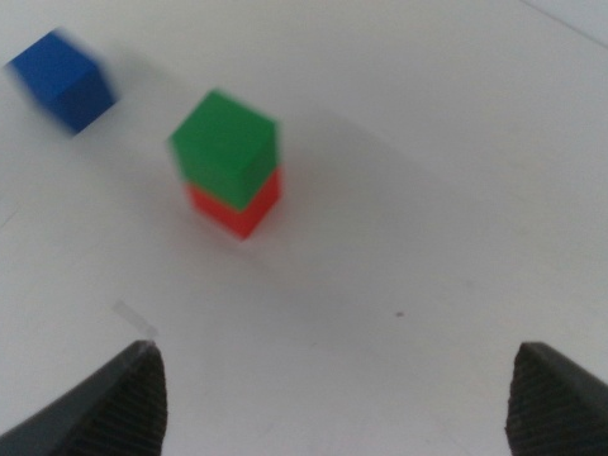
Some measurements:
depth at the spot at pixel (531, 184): 473 mm
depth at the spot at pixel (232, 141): 352 mm
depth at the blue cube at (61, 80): 432 mm
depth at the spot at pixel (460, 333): 418 mm
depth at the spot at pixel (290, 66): 514 mm
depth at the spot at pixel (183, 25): 530 mm
